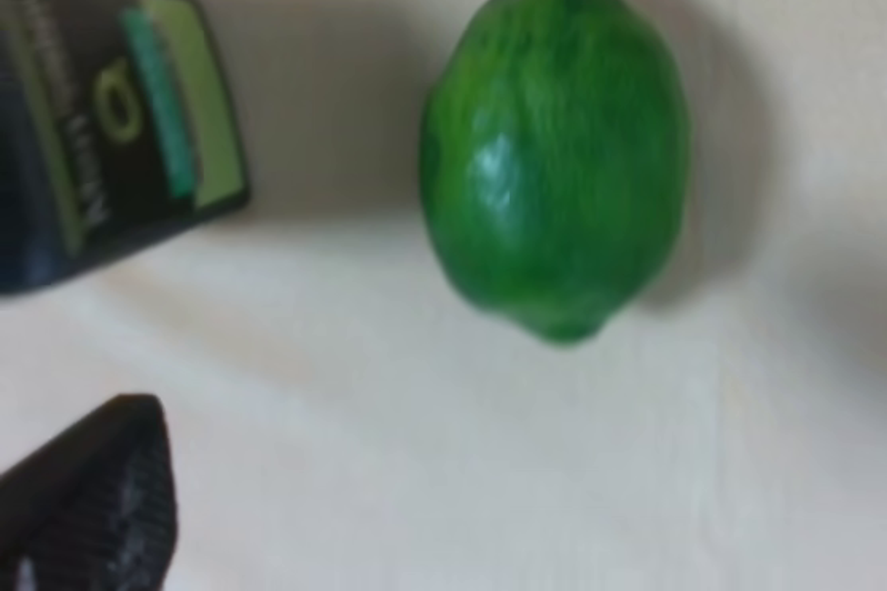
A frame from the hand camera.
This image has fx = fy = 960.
- the lime at (556, 153) width estimate: 6.3 centimeters.
- camera range to the lime at (556, 153): 19.6 centimeters.
